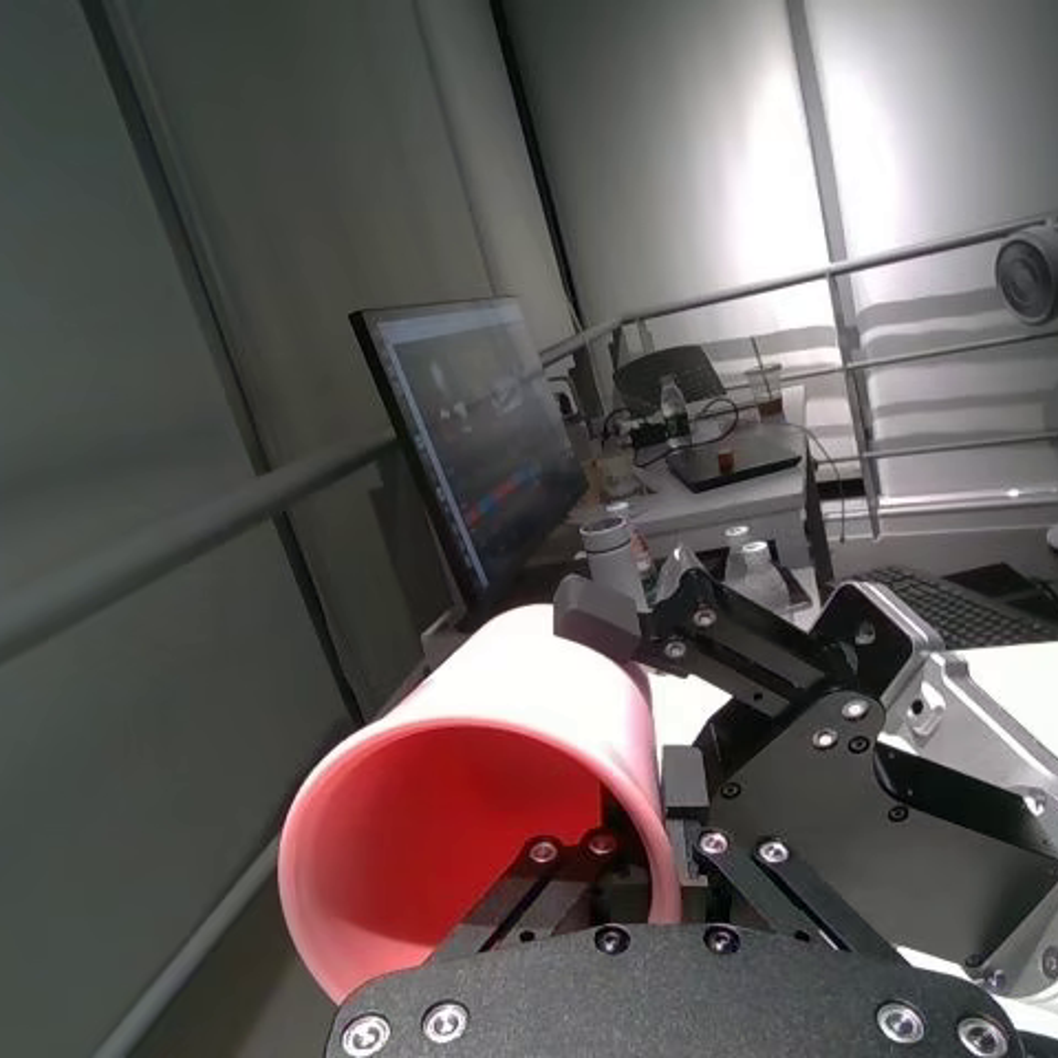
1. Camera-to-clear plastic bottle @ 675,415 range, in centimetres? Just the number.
209
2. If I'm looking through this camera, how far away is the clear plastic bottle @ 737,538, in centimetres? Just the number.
113
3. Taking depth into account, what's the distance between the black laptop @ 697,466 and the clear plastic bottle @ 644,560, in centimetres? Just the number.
56
